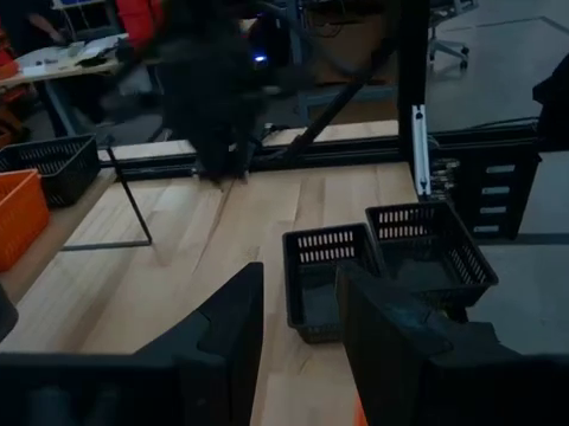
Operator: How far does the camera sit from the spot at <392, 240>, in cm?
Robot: About 57.1 cm.
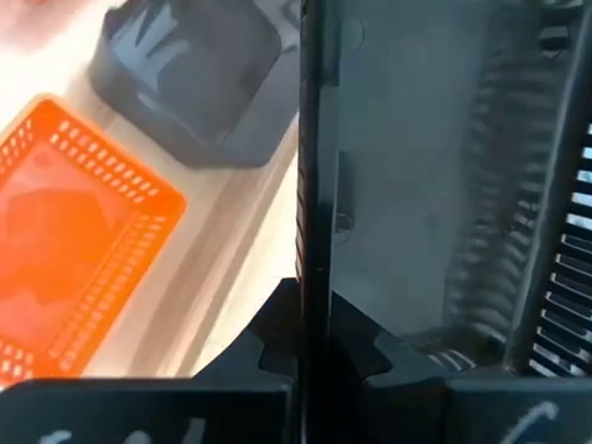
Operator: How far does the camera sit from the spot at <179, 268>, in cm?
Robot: About 33.8 cm.
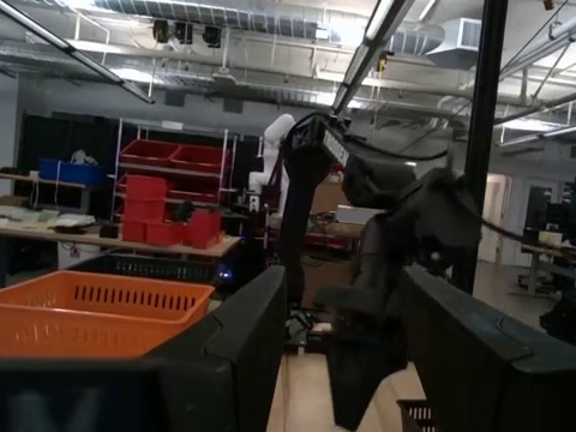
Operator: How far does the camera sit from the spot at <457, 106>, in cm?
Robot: About 472.0 cm.
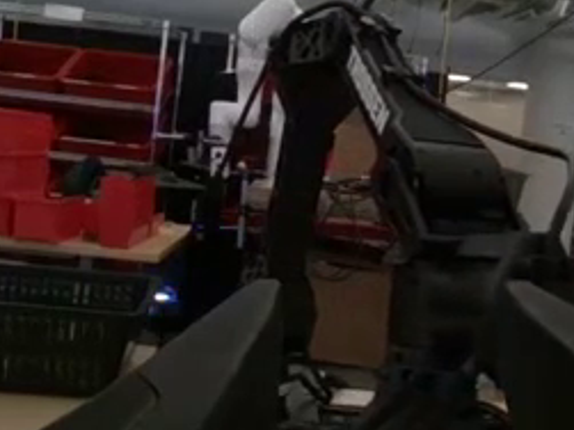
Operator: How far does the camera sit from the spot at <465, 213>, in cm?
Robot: About 44.8 cm.
